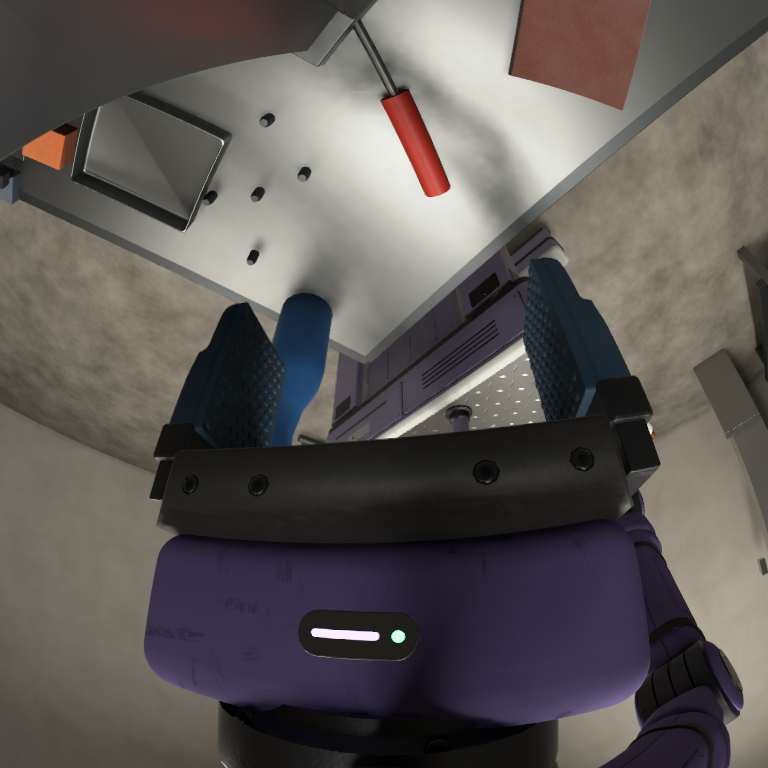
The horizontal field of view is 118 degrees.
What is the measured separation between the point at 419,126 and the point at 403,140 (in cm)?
2.6

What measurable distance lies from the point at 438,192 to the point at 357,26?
0.756ft

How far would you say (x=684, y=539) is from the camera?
2.188 metres

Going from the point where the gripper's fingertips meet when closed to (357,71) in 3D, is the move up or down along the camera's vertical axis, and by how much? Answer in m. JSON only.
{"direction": "up", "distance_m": 0.339}

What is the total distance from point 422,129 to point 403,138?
0.99 inches

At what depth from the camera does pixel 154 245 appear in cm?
50.0

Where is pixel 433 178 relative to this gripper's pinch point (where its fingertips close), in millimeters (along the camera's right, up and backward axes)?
(58, 229, -278)

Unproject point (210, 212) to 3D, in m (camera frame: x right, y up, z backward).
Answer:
(-0.255, 0.252, -0.467)

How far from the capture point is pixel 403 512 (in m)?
0.060

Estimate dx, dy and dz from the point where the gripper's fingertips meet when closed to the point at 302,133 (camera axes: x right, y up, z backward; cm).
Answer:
(-10.5, 29.1, -25.8)

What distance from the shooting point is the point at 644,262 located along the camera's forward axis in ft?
4.648

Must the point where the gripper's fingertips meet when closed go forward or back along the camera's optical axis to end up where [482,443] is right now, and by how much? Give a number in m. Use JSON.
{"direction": "back", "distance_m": 0.064}

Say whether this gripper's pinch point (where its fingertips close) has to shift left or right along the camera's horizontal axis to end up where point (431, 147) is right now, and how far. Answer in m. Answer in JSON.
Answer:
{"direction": "right", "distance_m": 0.054}

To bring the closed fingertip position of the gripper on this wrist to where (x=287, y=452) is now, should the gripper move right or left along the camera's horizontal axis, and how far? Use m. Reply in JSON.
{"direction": "left", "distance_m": 0.022}

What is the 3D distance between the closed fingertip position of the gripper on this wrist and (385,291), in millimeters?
482

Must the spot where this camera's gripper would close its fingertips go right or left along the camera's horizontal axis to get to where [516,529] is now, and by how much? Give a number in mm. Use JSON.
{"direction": "right", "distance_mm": 19}

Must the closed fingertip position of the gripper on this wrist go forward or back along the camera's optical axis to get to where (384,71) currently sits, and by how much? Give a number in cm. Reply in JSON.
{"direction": "forward", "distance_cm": 18.1}

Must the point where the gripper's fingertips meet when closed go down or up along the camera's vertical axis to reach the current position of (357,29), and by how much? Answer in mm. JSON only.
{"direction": "up", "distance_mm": 354}

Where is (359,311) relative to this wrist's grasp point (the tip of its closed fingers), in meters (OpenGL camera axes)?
(-0.045, 0.101, -0.499)

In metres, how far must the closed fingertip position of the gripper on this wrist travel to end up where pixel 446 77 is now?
0.397
